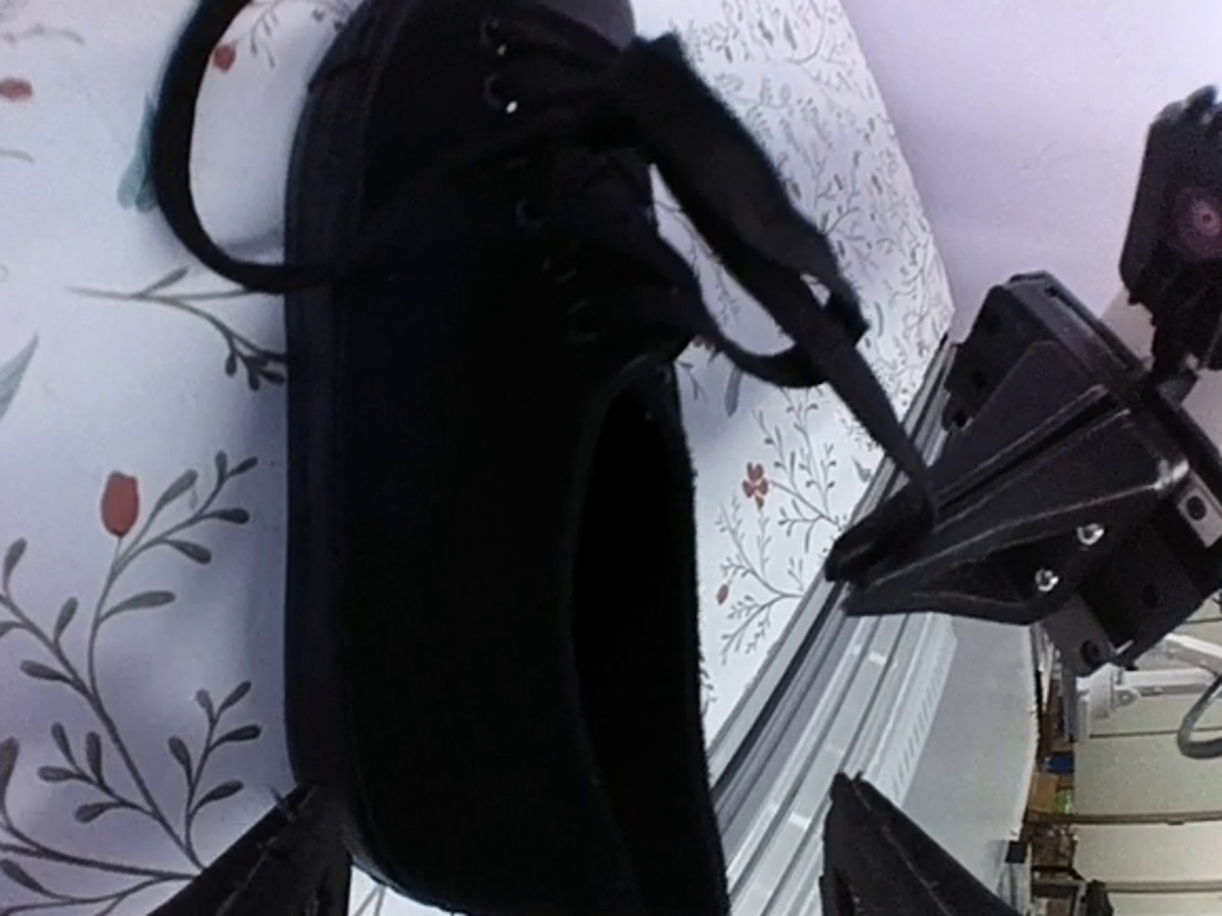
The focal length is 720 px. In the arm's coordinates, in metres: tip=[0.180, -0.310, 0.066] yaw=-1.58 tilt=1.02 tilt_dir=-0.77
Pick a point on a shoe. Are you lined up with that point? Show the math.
Shoe: at (492, 699)
Where the gripper would land if lowered vertically: (580, 821)
Error right in the image ~ -0.005 m
Error up in the image ~ 0.018 m
Image right, in the arm's axes = (cos(yaw), sin(yaw)) = (cos(-1.58), sin(-1.58)) = (-0.009, -1.000)
Image up, in the arm's axes = (-sin(yaw), cos(yaw)) = (1.000, -0.009)
Move = error right * image right + error up * image up = -0.005 * (-0.009, -1.000) + 0.018 * (1.000, -0.009) = (0.018, 0.005) m
New position = tip + move = (0.180, -0.310) + (0.018, 0.005) = (0.198, -0.305) m
Length of the move = sqrt(0.018**2 + 0.005**2) = 0.019 m
Lined up (within 0.02 m)? 0.019 < 0.02, so yes
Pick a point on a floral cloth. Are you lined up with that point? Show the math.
Floral cloth: at (98, 383)
Where the gripper would land if lowered vertically: (580, 821)
Error right in the image ~ -0.058 m
Error up in the image ~ 0.067 m
Image right, in the arm's axes = (cos(yaw), sin(yaw)) = (cos(-1.58), sin(-1.58)) = (-0.009, -1.000)
Image up, in the arm's axes = (-sin(yaw), cos(yaw)) = (1.000, -0.009)
Move = error right * image right + error up * image up = -0.058 * (-0.009, -1.000) + 0.067 * (1.000, -0.009) = (0.068, 0.057) m
New position = tip + move = (0.180, -0.310) + (0.068, 0.057) = (0.248, -0.253) m
Length of the move = sqrt(0.068**2 + 0.057**2) = 0.089 m
Lined up (within 0.02 m)? 0.089 >= 0.02, so no
